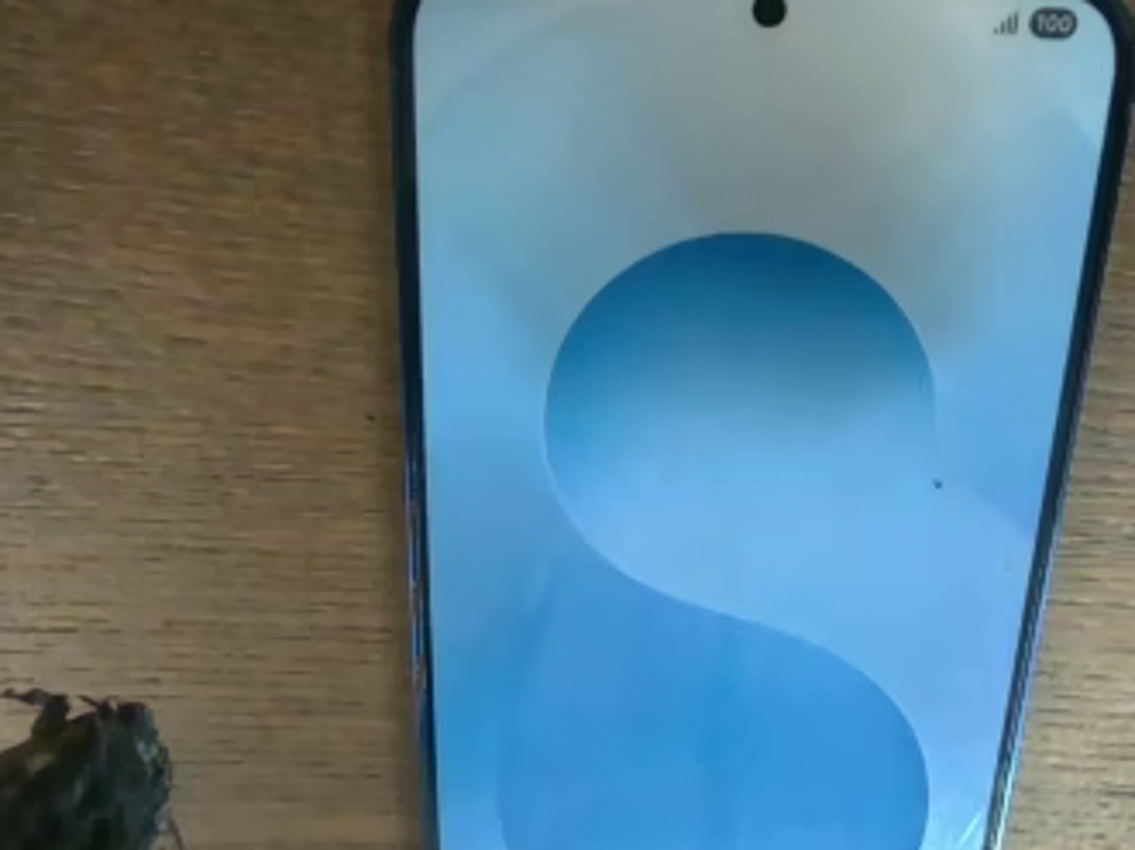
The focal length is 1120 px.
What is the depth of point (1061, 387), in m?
0.127
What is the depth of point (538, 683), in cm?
14.0
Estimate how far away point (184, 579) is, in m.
0.143
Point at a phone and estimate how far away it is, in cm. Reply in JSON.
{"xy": [758, 163], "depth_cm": 11.9}
